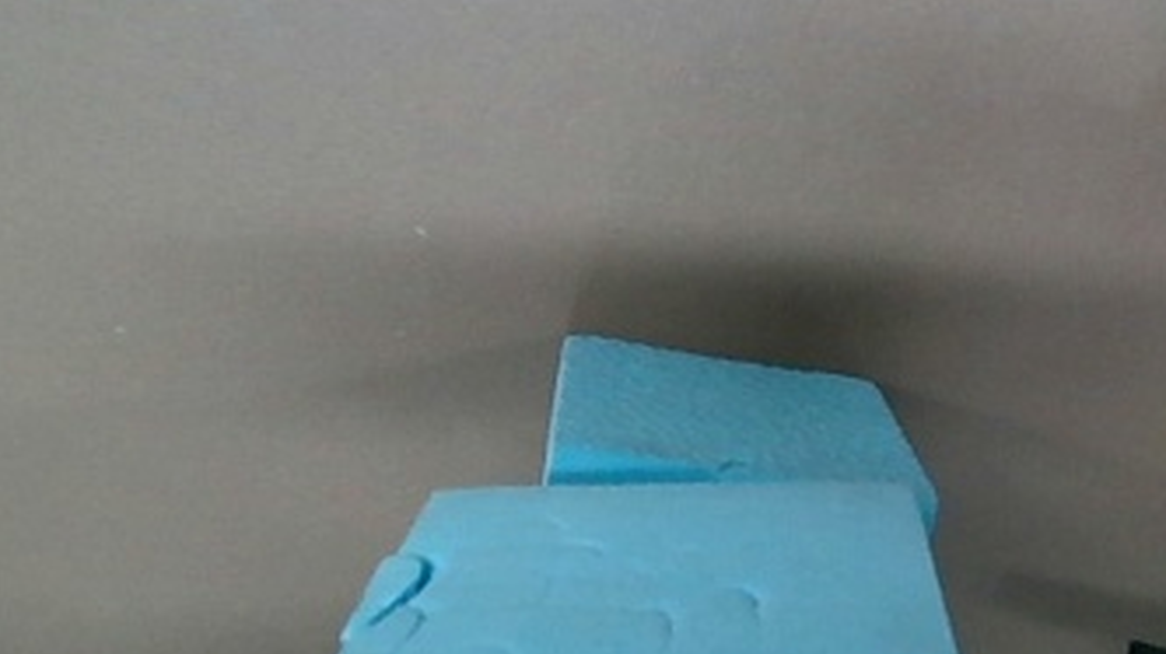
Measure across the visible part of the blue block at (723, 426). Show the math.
Physical size: about 5.9 cm
Endpoints: (555, 408), (910, 448)
Size in the image = sqrt((910 - 555)^2 + (448 - 408)^2) = 357 px
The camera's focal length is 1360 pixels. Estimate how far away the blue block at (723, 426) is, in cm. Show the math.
Distance = focal length * physical size / size in the image = 1360 * 5.9 / 357 = 22.5 cm
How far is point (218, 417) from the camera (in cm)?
24.6
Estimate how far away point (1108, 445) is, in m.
0.265
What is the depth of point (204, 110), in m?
0.233
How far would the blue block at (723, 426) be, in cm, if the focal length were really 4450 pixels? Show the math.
Distance = focal length * physical size / size in the image = 4450 * 5.9 / 357 = 73.5 cm
